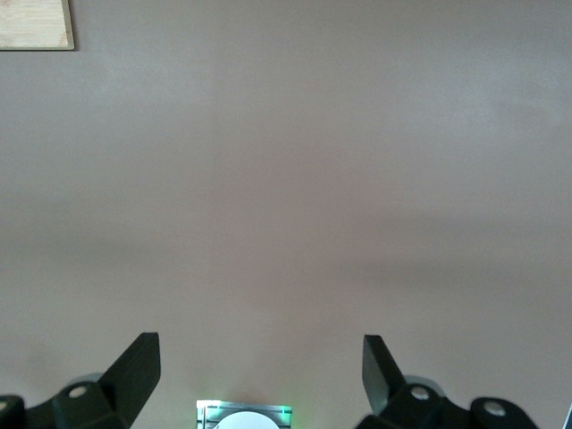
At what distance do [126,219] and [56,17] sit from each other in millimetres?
327

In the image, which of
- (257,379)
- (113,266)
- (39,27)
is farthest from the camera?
(257,379)

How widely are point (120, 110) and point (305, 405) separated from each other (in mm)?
668

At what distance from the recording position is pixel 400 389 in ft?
0.363

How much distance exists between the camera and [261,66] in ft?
1.790

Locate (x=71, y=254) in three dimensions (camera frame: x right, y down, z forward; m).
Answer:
(-0.397, 0.071, 0.630)

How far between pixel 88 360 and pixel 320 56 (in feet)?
2.365

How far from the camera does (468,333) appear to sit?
0.673 meters

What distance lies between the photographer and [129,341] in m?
0.679

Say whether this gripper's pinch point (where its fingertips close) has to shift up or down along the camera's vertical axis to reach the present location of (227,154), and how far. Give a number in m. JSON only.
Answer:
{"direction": "up", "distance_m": 0.164}

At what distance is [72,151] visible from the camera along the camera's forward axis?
1.906ft

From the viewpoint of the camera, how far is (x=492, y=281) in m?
0.644

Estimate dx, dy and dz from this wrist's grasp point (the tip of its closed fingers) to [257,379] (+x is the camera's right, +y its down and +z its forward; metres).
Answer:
(-0.051, 0.274, 0.539)

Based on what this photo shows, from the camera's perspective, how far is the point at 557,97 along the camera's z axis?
55.8 cm

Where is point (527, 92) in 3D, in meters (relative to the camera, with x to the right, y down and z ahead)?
(0.388, -0.200, 0.555)

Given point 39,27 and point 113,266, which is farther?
point 113,266

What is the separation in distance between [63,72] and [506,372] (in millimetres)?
984

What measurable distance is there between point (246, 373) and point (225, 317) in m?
0.132

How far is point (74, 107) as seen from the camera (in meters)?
0.562

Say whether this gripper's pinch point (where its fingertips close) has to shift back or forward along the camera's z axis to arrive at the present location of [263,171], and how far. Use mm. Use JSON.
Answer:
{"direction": "forward", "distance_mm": 427}

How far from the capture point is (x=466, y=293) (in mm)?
651

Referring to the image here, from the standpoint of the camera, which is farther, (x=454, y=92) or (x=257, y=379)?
(x=257, y=379)

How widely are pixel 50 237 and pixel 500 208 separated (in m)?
0.809

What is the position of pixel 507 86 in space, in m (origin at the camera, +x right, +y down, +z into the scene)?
(0.353, -0.209, 0.553)

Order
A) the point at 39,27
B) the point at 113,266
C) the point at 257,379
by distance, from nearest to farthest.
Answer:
the point at 39,27 < the point at 113,266 < the point at 257,379

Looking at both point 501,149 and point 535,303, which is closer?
point 501,149

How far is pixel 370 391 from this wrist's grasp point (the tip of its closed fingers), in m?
0.052
